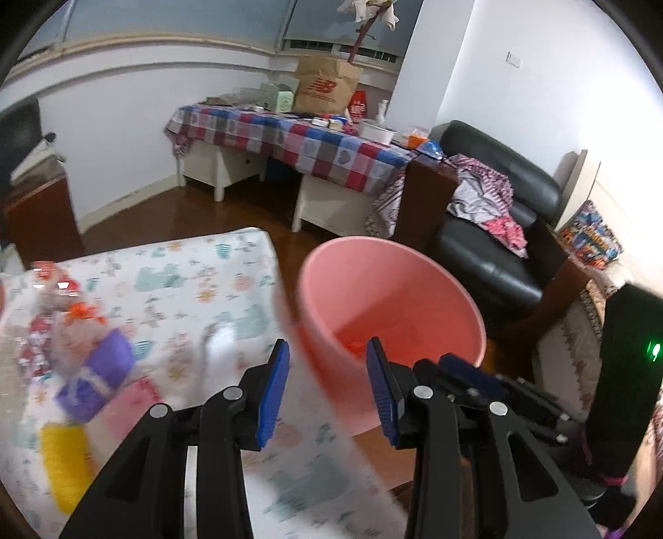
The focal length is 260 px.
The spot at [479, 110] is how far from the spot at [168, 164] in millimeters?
1904 millimeters.
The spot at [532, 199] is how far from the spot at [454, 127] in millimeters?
581 millimeters.
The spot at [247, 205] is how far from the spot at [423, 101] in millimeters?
1181 millimeters.
